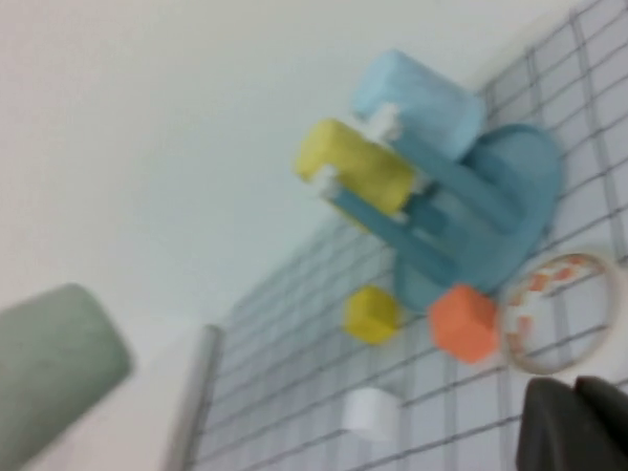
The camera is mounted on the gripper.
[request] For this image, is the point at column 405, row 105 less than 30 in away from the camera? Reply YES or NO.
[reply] YES
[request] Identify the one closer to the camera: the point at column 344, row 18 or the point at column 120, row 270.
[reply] the point at column 344, row 18
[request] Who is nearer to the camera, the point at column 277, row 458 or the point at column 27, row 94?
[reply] the point at column 277, row 458
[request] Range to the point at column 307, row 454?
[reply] 19 in
